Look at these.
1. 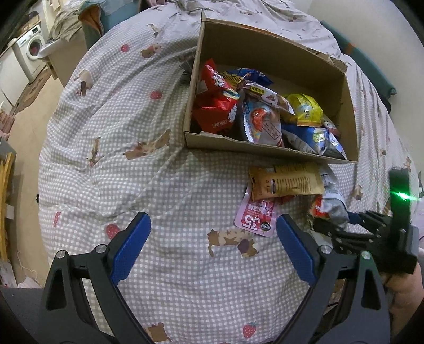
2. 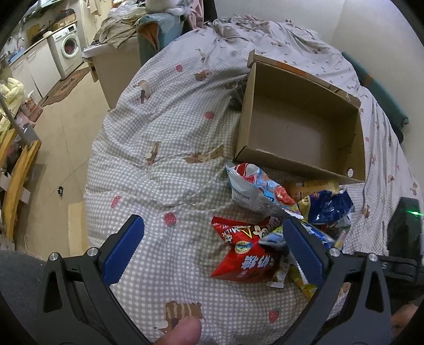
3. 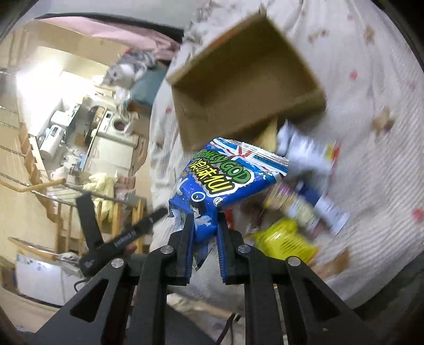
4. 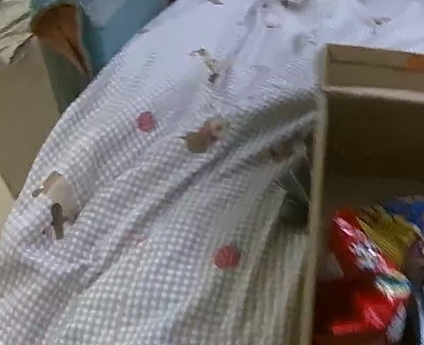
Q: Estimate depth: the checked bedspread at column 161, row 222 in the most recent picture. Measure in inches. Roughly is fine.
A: The z-distance from the camera to the checked bedspread at column 161, row 222 in the most recent picture is 14 inches.
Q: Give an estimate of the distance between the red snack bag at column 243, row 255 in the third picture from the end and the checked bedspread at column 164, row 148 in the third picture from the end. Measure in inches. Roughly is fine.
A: distance from the red snack bag at column 243, row 255 in the third picture from the end to the checked bedspread at column 164, row 148 in the third picture from the end is roughly 9 inches
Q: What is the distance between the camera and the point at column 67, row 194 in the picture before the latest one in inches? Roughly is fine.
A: Along the camera's viewing axis, the point at column 67, row 194 in the picture before the latest one is 61 inches out.
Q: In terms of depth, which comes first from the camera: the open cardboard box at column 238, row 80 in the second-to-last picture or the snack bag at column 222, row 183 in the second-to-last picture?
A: Of the open cardboard box at column 238, row 80 in the second-to-last picture and the snack bag at column 222, row 183 in the second-to-last picture, nearest the camera position is the snack bag.
